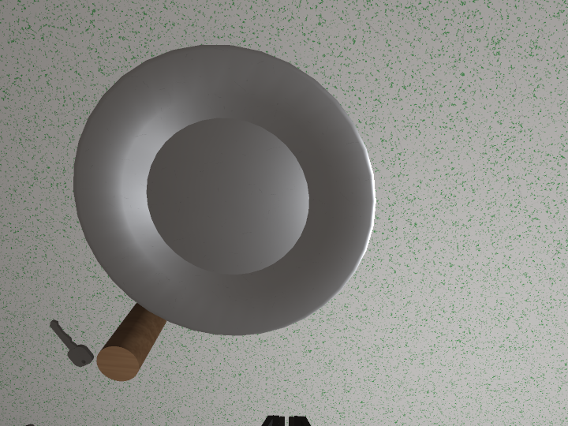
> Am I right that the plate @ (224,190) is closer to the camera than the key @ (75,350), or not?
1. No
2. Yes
2.
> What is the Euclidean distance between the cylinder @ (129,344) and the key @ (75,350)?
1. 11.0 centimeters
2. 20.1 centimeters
1.
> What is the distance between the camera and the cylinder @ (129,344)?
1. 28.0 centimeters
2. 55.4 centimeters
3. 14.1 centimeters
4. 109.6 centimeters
1.
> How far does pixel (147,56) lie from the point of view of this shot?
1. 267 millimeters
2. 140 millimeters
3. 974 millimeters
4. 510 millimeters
1.
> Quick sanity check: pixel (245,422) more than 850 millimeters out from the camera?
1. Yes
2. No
2.
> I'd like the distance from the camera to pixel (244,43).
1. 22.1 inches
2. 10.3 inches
2.
